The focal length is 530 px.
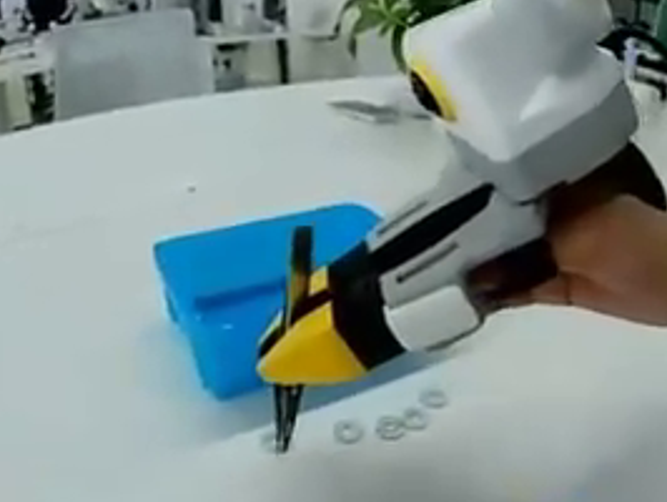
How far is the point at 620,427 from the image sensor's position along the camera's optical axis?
27.9 cm

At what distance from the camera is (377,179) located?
2.079 feet

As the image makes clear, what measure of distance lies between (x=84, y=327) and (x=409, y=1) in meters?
0.65

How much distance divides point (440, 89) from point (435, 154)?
582mm

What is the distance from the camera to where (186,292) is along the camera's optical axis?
1.225ft

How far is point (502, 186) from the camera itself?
0.18 meters

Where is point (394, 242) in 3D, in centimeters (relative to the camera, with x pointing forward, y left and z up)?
(22.9, -2.7, 0.4)

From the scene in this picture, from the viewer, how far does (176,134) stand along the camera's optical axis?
820 mm

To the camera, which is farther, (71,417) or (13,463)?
(71,417)

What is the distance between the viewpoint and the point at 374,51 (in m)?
2.92

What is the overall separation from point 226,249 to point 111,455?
17.5cm

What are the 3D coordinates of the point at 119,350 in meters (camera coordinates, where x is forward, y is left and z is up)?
(0.332, 0.144, -0.068)

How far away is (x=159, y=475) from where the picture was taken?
0.24 m

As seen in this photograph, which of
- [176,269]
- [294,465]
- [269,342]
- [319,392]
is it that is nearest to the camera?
[269,342]

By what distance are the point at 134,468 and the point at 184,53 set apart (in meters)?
1.64

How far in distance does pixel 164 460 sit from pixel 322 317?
0.405 ft

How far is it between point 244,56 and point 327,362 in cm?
414.9

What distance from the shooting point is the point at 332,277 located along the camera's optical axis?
23.5cm

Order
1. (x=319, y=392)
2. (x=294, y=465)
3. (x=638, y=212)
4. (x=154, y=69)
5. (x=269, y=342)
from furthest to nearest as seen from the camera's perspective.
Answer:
(x=154, y=69)
(x=319, y=392)
(x=294, y=465)
(x=269, y=342)
(x=638, y=212)

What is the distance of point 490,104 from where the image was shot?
16.0 cm

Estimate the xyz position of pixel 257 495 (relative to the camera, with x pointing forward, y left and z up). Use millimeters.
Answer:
(237, 34, -119)

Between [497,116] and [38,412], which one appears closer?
[497,116]

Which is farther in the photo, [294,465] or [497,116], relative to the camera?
[294,465]
